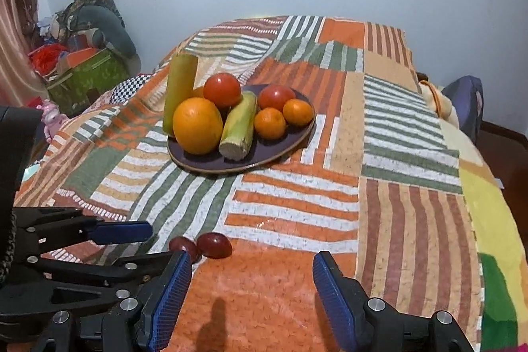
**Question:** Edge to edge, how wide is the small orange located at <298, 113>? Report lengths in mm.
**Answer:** 35 millimetres

